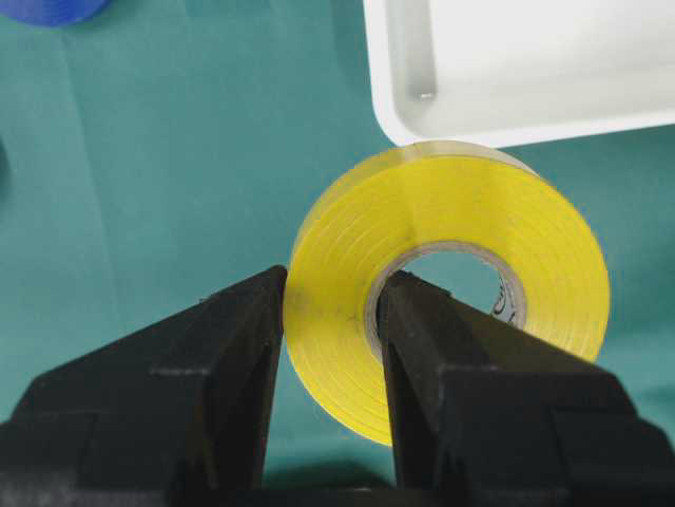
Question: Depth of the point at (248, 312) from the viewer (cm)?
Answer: ~12.0 centimetres

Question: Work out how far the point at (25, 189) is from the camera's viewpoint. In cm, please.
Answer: ~37.2 centimetres

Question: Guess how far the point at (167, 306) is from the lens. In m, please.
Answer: ~0.409 metres

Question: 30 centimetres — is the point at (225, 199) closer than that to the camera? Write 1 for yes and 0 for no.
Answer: 0

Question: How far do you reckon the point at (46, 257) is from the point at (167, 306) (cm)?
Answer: ~7.3 centimetres

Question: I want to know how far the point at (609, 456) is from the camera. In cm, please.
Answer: ~7.7 centimetres

